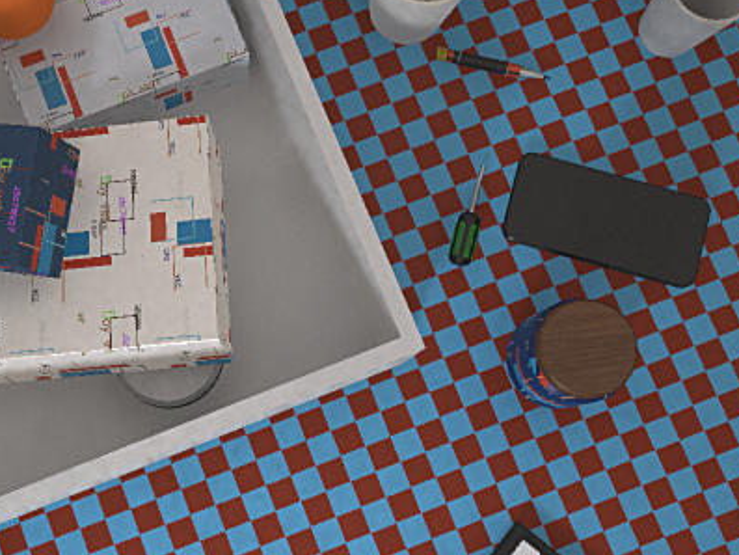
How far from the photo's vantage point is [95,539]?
86.7cm

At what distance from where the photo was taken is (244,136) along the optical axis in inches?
36.57

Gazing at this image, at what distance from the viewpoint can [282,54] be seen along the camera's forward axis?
2.695 feet

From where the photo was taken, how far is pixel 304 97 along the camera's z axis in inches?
32.20

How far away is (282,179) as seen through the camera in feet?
3.039

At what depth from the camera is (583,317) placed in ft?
2.744

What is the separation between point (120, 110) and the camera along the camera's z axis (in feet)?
2.879

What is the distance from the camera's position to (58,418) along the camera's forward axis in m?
0.876
